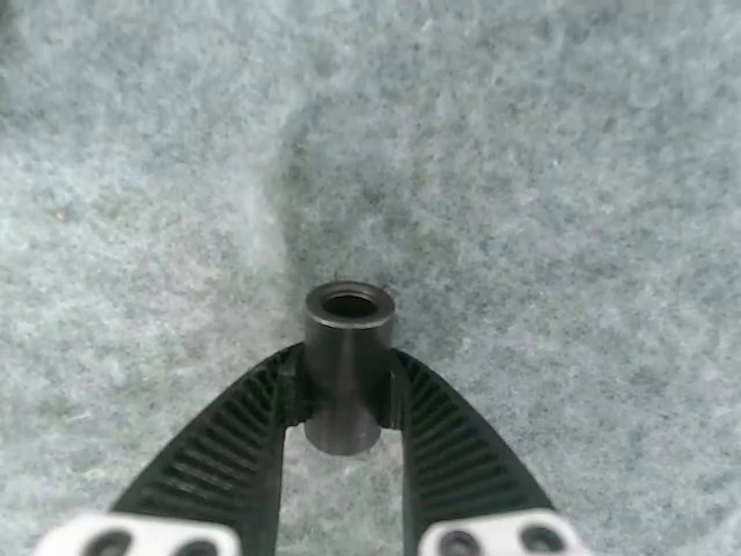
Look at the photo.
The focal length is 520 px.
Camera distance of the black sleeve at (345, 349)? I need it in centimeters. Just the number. 10.6
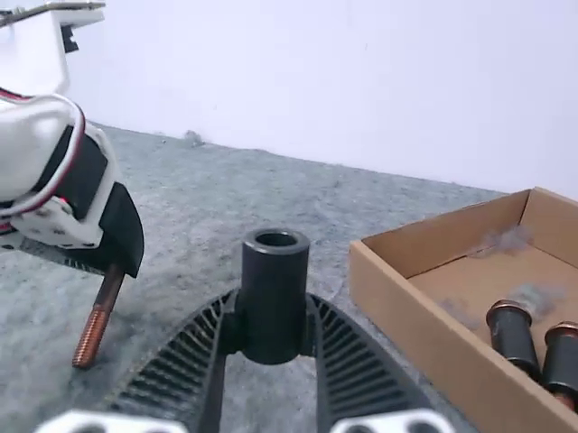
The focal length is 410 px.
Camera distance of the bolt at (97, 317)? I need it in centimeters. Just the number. 20.1
